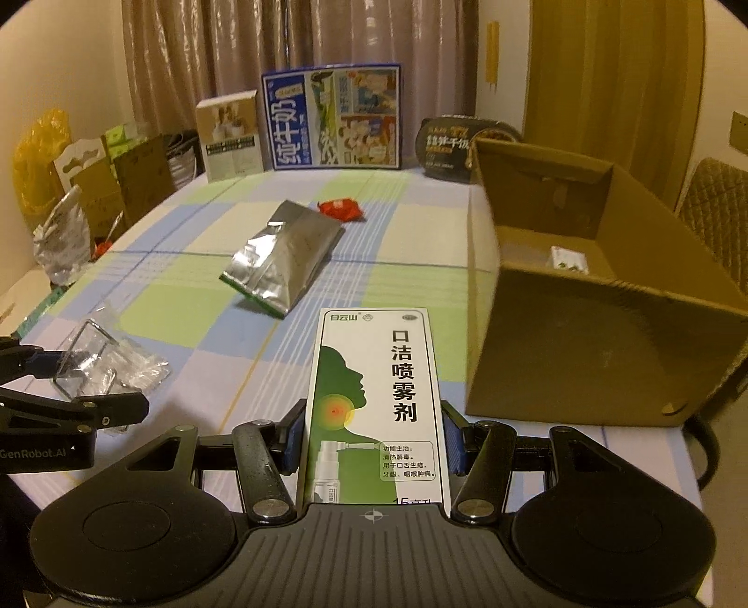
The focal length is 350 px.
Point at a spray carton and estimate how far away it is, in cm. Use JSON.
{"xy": [378, 398], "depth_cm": 12.9}
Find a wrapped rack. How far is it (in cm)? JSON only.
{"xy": [109, 365], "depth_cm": 18.5}
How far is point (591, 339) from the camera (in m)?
0.179
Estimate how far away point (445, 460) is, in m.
0.110
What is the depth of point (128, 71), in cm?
121.9
